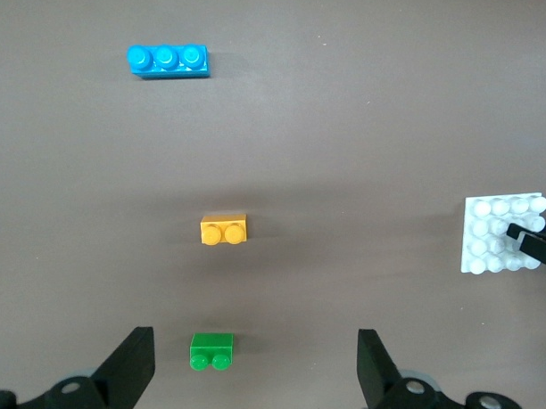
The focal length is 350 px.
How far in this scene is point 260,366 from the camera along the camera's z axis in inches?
22.77

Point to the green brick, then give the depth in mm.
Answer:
[211,353], 518 mm

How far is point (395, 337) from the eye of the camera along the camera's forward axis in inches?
23.08

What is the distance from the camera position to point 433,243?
55.4cm

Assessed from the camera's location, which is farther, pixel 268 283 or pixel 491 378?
pixel 491 378

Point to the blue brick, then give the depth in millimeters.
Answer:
[168, 61], 422 millimeters

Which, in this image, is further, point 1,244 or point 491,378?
point 491,378

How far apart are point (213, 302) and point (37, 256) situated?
26.7 cm

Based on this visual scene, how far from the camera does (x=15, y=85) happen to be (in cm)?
45.7

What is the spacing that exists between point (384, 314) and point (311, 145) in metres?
0.310

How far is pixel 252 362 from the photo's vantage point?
0.575 m

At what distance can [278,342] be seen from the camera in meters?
0.571

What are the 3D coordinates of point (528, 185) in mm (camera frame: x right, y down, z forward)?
(413, -30, 546)

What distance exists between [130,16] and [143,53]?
0.079 metres

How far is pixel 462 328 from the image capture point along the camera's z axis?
59.3cm

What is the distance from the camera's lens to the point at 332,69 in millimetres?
485

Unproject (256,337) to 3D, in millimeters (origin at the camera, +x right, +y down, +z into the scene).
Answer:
(-27, 218, 565)

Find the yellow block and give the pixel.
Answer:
(225, 231)

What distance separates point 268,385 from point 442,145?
48.6 cm

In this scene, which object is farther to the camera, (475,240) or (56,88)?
(475,240)
